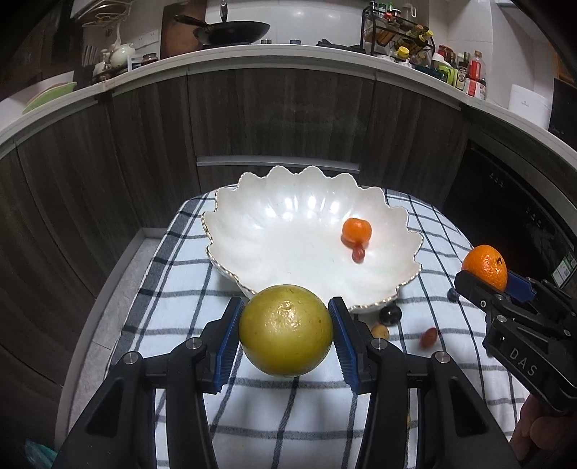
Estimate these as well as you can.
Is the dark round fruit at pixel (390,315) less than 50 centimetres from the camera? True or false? true
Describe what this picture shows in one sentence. In a kitchen with dark cabinets, black robot grippers work over a table with a checked cloth, a scalloped white bowl and several pieces of fruit.
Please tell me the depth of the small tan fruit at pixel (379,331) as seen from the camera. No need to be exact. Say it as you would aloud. twenty-one centimetres
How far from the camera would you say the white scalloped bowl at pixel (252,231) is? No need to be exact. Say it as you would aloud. thirty-three centimetres
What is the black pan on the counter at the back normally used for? Cooking or frying food.
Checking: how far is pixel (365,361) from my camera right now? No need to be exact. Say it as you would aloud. seven centimetres
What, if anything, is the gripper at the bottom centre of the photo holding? It is holding a round yellow-green fruit between its two jaws.
